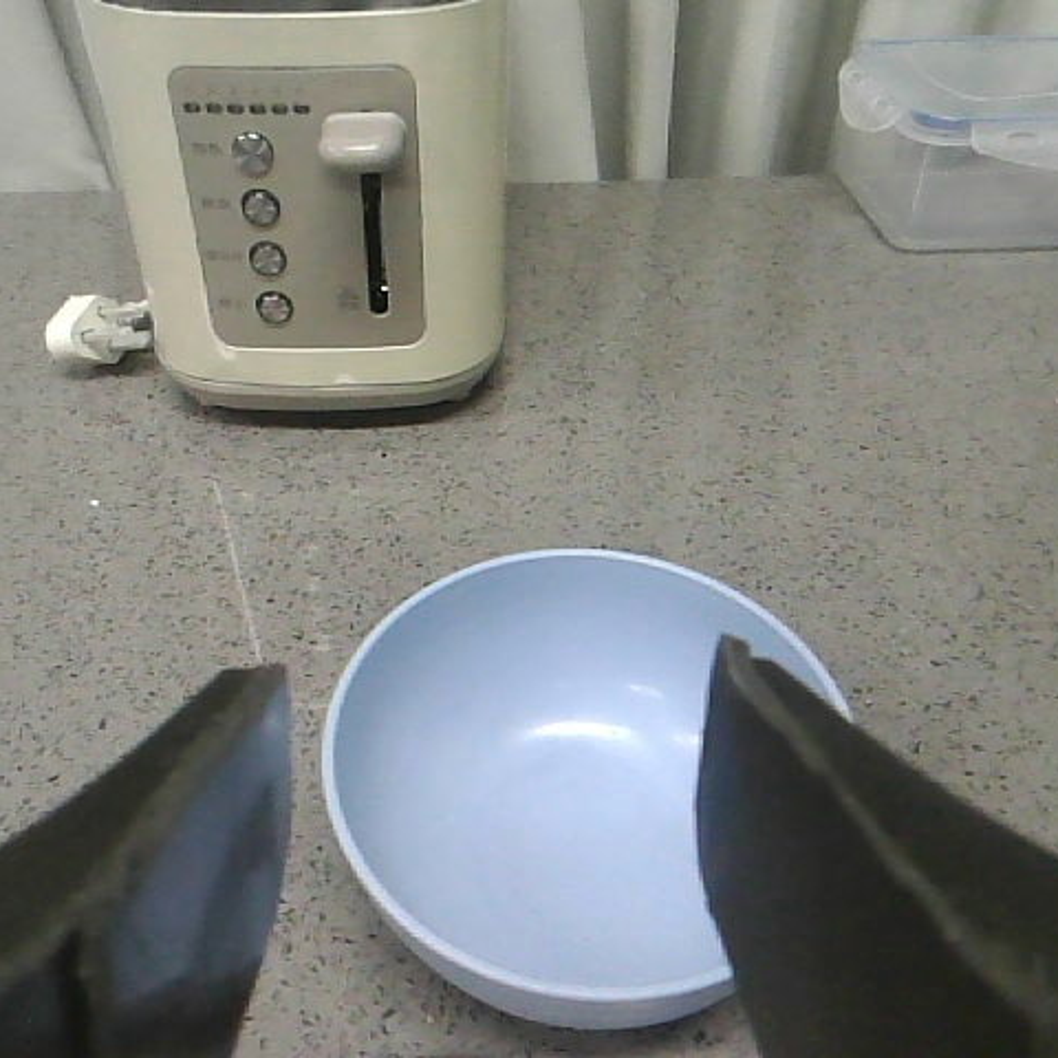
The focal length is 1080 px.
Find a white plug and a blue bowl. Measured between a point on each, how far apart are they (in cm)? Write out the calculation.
White plug: at (95, 329), depth ≈ 48.2 cm
Blue bowl: at (512, 739), depth ≈ 32.5 cm
Difference across the image ≈ 23.2 cm
Depth difference = 48.2 − 32.5 = 15.7 cm
Straight-line distance = √(difference across the image² + depth difference²) = √(23.2² + 15.7²) = 28.0 cm
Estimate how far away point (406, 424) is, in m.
0.468
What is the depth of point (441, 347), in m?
0.438
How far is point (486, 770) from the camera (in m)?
0.318
